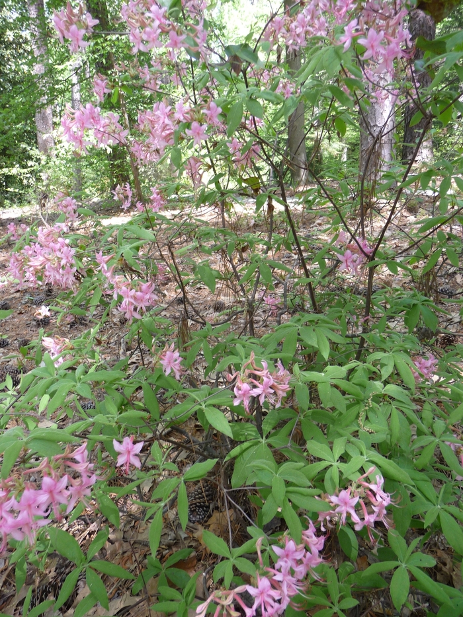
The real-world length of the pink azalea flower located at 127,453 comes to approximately 5 centimetres.
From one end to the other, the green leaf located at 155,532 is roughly 6 centimetres.
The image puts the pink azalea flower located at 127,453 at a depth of 64 centimetres.
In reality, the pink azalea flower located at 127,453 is 3 centimetres wide.
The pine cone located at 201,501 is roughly 5 centimetres across.
